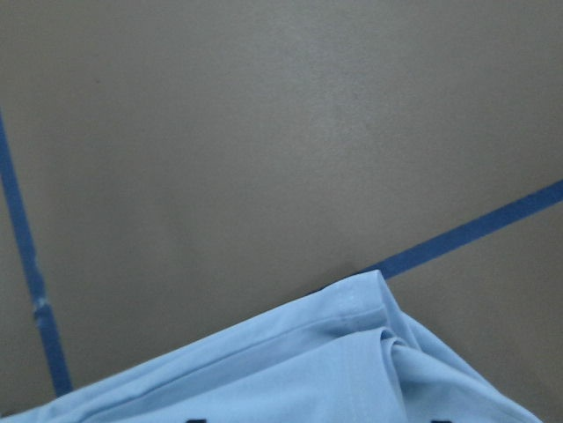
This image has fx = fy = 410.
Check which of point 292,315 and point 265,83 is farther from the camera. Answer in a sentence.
Point 265,83 is deeper.
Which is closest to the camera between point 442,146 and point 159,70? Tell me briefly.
point 442,146
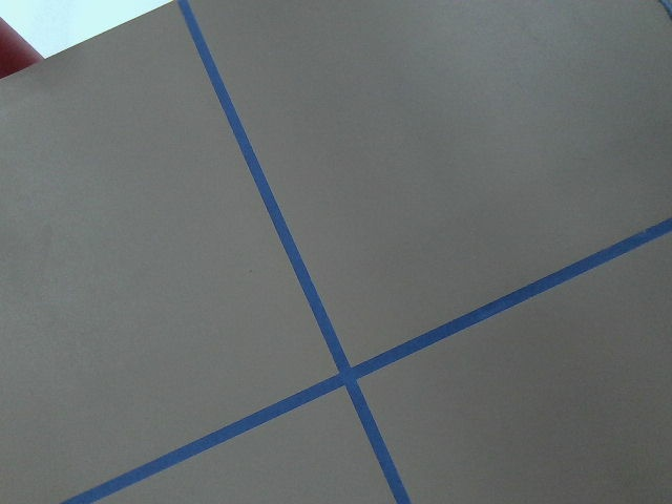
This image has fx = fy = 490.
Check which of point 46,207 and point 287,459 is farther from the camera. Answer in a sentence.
Point 46,207 is deeper.
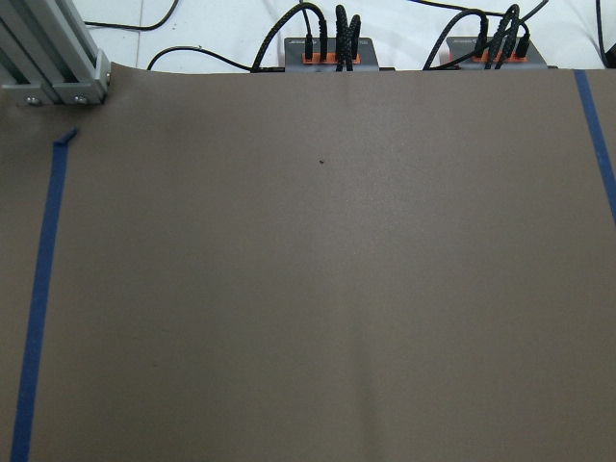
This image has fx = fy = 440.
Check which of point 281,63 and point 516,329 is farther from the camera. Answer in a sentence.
Point 281,63 is deeper.
